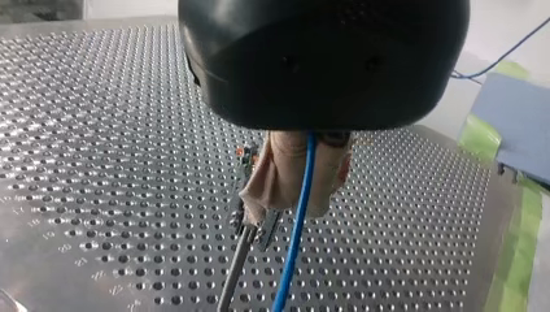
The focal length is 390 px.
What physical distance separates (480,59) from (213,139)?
3.055 feet

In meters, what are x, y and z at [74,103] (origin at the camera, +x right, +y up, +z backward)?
(-0.262, 0.083, -0.506)

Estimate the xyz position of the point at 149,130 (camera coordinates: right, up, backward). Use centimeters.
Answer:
(-16.6, 4.8, -50.7)

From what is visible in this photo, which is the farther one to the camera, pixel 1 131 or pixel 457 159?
pixel 457 159

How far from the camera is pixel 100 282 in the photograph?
1.019 feet

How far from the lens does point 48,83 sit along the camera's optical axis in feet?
1.734

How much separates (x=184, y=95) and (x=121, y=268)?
1.141 ft

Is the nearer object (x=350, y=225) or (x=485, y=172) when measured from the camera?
(x=350, y=225)

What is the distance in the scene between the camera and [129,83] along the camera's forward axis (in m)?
0.593

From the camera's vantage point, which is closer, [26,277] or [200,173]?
[26,277]

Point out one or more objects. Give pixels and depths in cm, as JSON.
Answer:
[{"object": "thin metal post", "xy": [235, 267], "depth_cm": 26.2}]

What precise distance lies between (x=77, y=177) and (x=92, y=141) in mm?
70

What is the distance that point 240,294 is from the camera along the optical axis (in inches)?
13.35

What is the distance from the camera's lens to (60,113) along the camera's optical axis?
0.480 meters

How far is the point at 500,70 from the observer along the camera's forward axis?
1113 millimetres

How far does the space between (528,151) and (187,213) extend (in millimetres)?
718

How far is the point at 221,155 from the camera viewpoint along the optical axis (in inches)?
19.94

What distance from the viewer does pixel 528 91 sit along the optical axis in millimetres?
1026
